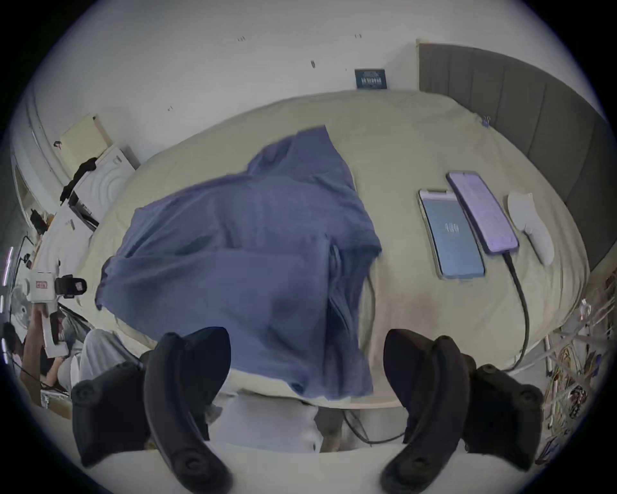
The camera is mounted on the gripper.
Q: In this picture, how far from the camera is the spot at pixel (354,405)? Use a full sentence.
A: Relative to the camera, the spot at pixel (354,405) sits at a depth of 0.133 meters.
Q: What's the straight distance from the spot at pixel (398,235) over to the spot at pixel (265,126)? Use a full sentence.
A: Measured point to point, the spot at pixel (398,235) and the spot at pixel (265,126) are 0.551 meters apart.
Q: I want the depth gap: how far behind the spot at pixel (398,235) is the spot at pixel (337,187)? Use a full sentence.
A: Seen from the camera, the spot at pixel (337,187) lies further off than the spot at pixel (398,235) by about 0.049 meters.
Q: Say how far the spot at pixel (337,187) is from the spot at pixel (279,285). Reply in plain English.
A: Straight-line distance, the spot at pixel (337,187) to the spot at pixel (279,285): 0.161 meters.
Q: Is the camera more than 0.1 meters away from the spot at pixel (404,283)? Write 1 for yes and 0 for no.
A: 1
Q: Let me know the depth of the spot at pixel (265,126). Use a full sentence.
A: Measured from the camera, the spot at pixel (265,126) is 0.510 meters away.
Q: What is the depth value of the spot at pixel (279,285)? Use a full sentence.
A: The photo places the spot at pixel (279,285) at a depth of 0.207 meters.
